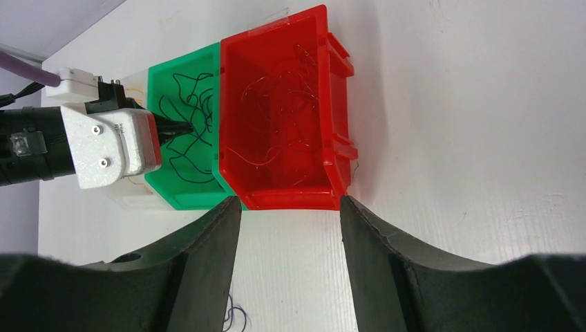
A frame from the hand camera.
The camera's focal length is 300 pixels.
In this image, the depth of the surface at (260, 238) is roughly 36.2 cm.
Checking the surface at (173, 278) against the surface at (220, 93), the farther from the camera turns out to be the surface at (220, 93).
The 3D distance between the surface at (173, 278) and the surface at (260, 238) comes to 30.2 cm.
In this image, the depth of the surface at (437, 215) is roughly 26.8 cm.
The surface at (296, 202) is at a depth of 29.7 cm.
The surface at (476, 257) has a depth from the camera of 25.1 cm.
